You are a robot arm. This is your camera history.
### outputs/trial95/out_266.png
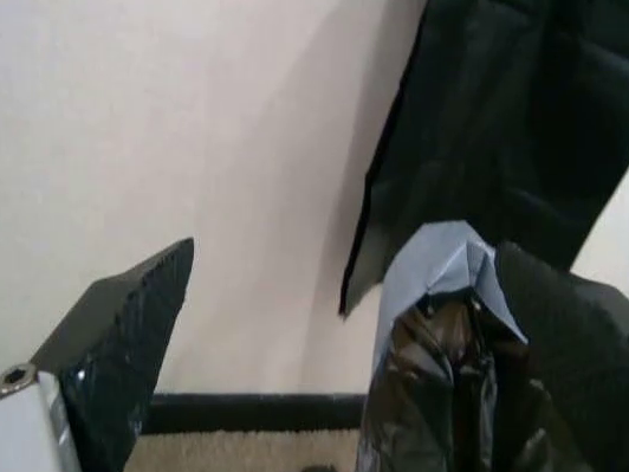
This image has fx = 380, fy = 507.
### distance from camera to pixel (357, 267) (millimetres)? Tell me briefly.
Pixel (357, 267) sits 362 millimetres from the camera.

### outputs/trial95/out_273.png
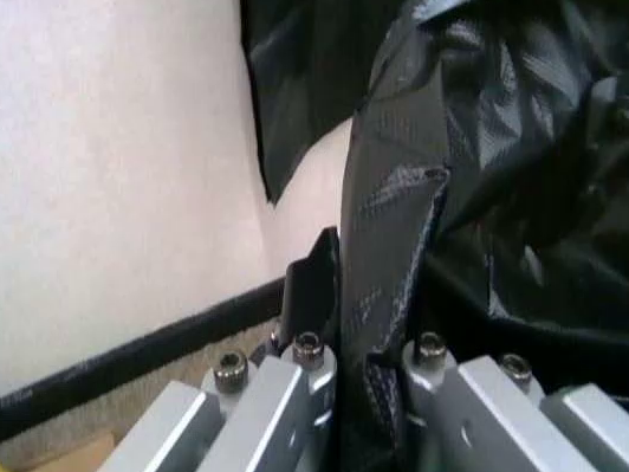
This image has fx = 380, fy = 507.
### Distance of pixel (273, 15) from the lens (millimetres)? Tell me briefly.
Pixel (273, 15) sits 288 millimetres from the camera.

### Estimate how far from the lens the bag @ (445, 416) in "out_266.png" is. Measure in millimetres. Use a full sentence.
The camera sees the bag @ (445, 416) in "out_266.png" at a depth of 236 millimetres.

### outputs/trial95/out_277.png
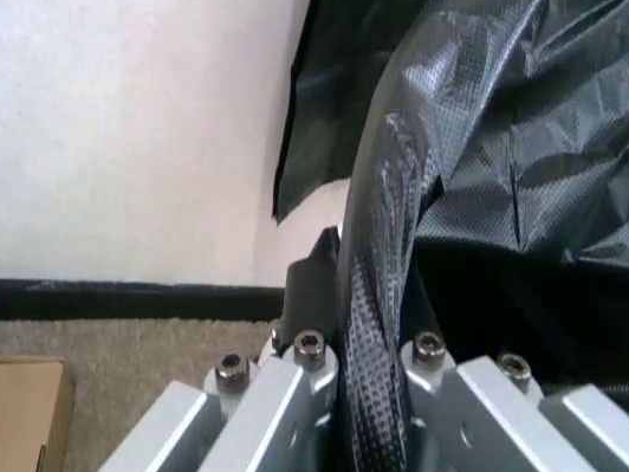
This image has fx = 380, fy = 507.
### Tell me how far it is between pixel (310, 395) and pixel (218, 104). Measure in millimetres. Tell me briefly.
From pixel (310, 395) to pixel (218, 104) it is 329 millimetres.

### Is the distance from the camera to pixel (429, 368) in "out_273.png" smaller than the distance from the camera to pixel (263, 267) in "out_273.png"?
yes

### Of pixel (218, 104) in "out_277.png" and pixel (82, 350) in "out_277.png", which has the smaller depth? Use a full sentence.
Between pixel (218, 104) in "out_277.png" and pixel (82, 350) in "out_277.png", the one closer to the camera is pixel (218, 104) in "out_277.png".

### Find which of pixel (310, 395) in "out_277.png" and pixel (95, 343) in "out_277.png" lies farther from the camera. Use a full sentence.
Of pixel (310, 395) in "out_277.png" and pixel (95, 343) in "out_277.png", the more distant from the viewpoint is pixel (95, 343) in "out_277.png".

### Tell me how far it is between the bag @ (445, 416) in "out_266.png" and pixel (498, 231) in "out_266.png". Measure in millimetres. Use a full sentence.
The straight-line distance between the bag @ (445, 416) in "out_266.png" and pixel (498, 231) in "out_266.png" is 257 millimetres.

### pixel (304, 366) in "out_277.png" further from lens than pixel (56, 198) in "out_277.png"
no

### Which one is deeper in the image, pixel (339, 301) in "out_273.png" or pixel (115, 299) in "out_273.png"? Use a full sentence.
Seen from the camera, of pixel (115, 299) in "out_273.png" and pixel (339, 301) in "out_273.png" the further one is pixel (115, 299) in "out_273.png".

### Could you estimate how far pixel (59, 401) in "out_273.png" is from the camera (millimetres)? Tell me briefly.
Pixel (59, 401) in "out_273.png" sits 455 millimetres from the camera.

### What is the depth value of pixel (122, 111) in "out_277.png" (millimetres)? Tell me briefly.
The scene depth at pixel (122, 111) in "out_277.png" is 356 millimetres.

